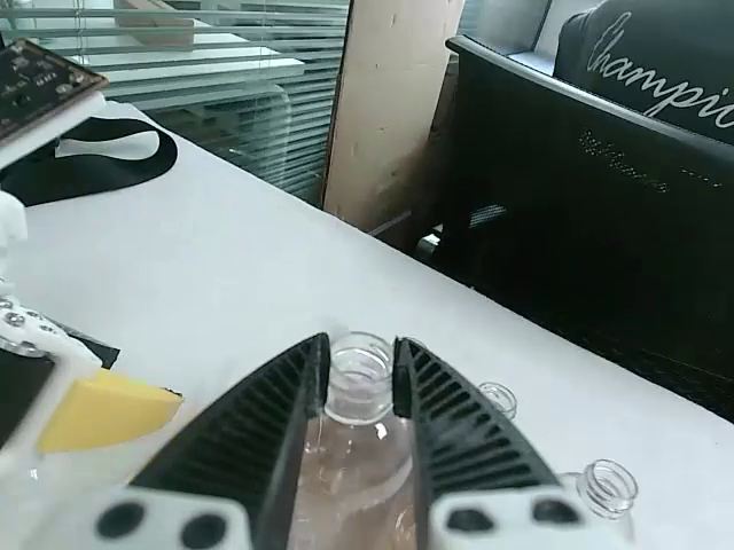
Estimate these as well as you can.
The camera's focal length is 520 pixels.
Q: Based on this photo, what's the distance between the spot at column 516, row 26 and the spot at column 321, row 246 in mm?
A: around 1677 millimeters
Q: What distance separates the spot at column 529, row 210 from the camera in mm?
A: around 607 millimeters
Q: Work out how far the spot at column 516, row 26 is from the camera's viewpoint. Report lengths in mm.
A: around 1852 millimeters
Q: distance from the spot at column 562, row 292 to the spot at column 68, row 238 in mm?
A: around 536 millimeters
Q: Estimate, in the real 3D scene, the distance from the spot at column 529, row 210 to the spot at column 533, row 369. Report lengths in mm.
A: around 240 millimeters
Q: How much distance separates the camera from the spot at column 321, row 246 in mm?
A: around 522 millimeters
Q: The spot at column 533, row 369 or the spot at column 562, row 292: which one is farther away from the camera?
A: the spot at column 562, row 292
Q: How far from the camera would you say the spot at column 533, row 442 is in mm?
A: around 362 millimeters
